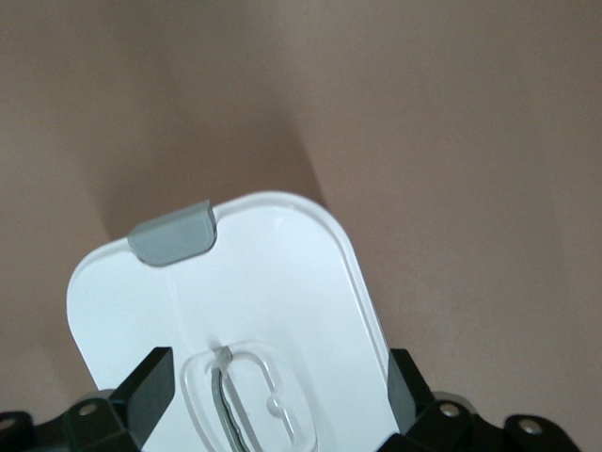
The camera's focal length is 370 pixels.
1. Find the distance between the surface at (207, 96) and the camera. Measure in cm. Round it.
around 39 cm
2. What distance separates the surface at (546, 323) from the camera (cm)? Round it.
around 42 cm
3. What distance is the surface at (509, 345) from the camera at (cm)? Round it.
around 43 cm
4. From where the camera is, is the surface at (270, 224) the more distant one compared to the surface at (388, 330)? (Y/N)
N
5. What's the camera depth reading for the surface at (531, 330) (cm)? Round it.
around 42 cm
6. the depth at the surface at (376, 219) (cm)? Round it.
around 41 cm
